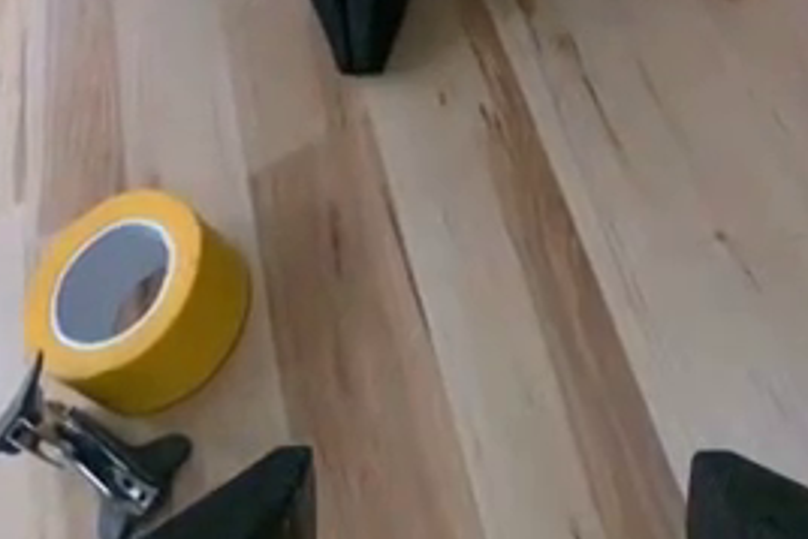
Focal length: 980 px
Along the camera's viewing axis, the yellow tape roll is 10.3 inches out.
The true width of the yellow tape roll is 2.3 inches.
